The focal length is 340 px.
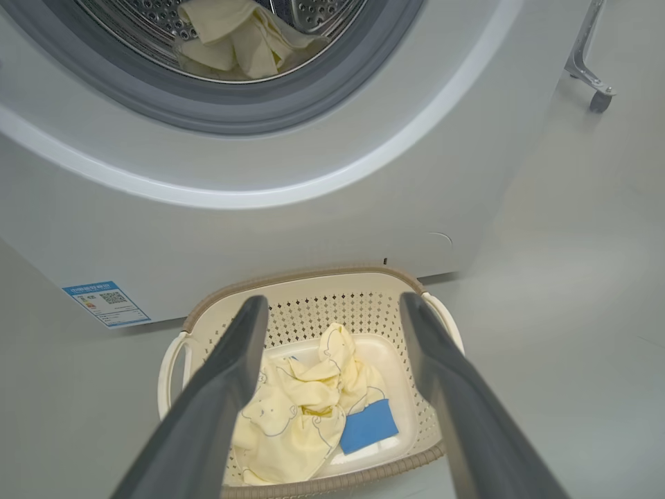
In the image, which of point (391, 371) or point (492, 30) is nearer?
point (492, 30)

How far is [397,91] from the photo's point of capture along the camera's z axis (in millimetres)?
278

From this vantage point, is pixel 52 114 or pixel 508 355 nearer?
pixel 52 114

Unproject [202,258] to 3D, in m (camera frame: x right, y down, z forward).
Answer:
(-0.152, 0.011, 0.393)

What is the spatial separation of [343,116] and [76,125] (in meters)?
0.219

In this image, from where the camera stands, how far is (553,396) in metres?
0.481

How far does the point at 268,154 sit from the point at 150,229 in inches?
5.87

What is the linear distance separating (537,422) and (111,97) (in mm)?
610

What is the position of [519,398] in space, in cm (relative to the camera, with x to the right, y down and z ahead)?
(26.7, 21.3, 47.1)

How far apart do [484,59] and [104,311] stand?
50.3 cm

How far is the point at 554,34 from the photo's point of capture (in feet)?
0.789

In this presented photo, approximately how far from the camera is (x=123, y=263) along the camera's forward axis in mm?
374

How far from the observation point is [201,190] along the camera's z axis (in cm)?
32.6

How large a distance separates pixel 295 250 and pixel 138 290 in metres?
0.203

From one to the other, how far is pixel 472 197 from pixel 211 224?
11.16 inches

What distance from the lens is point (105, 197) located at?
307mm

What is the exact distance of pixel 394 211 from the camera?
14.89 inches

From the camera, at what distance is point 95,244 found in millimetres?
347

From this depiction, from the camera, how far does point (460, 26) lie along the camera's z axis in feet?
0.804

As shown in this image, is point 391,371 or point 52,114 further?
point 391,371

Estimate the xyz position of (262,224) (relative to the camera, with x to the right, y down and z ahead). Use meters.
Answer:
(-0.075, -0.027, 0.362)
